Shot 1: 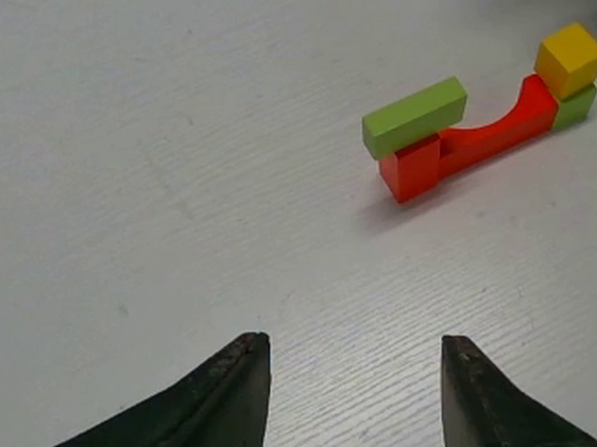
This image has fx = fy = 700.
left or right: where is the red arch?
Right.
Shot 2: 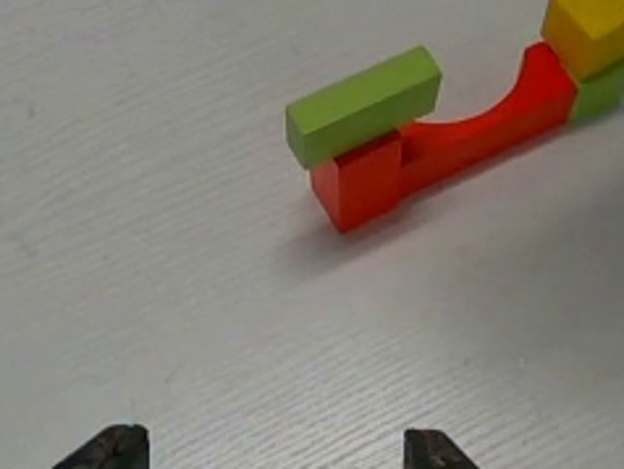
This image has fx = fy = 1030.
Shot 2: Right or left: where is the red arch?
Right.
